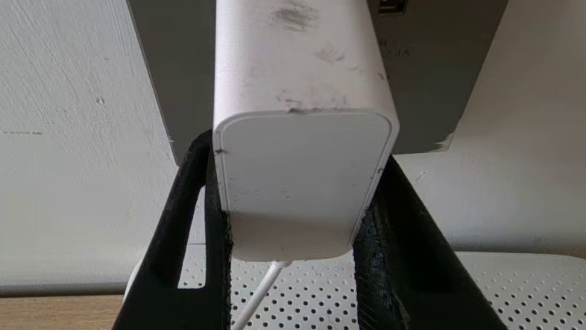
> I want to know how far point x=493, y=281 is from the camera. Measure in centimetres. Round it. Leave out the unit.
21
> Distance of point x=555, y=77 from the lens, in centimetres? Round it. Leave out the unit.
13
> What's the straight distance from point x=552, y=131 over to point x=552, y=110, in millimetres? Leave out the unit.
10
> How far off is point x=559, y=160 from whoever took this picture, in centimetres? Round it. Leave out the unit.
16
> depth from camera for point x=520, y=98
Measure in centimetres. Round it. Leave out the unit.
14
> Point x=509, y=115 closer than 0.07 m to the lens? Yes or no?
no
